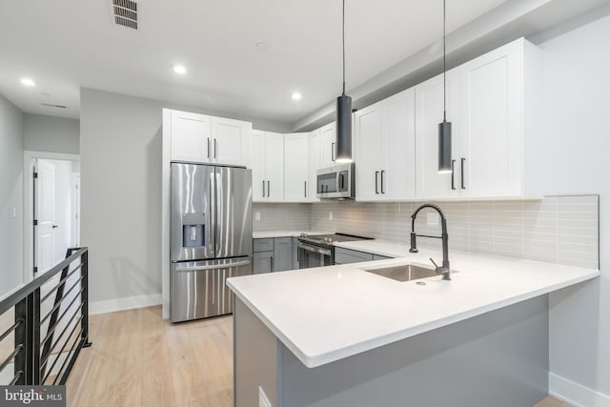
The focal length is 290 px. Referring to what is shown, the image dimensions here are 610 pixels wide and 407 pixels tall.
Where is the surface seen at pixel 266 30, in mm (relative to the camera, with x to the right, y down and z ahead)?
(-296, -1332, 2221)

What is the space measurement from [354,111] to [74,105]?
374cm

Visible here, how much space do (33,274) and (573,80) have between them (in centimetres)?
661

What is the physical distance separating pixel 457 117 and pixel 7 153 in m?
5.16

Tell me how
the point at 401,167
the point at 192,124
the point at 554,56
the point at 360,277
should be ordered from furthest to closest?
the point at 192,124 → the point at 401,167 → the point at 554,56 → the point at 360,277

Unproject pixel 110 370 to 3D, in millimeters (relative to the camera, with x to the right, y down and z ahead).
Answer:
(-1491, 1276, 2213)

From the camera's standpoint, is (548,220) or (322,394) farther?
(548,220)

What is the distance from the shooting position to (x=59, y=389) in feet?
5.37

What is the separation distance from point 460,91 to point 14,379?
3.12m

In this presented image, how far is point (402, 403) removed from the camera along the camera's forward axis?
1256 mm

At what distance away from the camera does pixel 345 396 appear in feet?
3.67

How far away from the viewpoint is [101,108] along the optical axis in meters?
3.42

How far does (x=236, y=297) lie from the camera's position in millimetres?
1562

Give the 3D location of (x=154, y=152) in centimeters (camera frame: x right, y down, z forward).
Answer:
(-192, -65, 371)

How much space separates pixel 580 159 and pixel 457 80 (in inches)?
37.9

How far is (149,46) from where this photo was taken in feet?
7.98

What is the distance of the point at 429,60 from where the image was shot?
96.2 inches

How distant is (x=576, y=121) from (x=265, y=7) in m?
2.17

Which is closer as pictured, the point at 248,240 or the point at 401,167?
the point at 401,167

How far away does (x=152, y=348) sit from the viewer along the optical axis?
8.41 feet

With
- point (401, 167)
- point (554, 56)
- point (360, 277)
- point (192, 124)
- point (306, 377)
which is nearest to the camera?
point (306, 377)

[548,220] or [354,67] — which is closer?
[548,220]

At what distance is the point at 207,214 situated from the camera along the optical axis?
3.23m
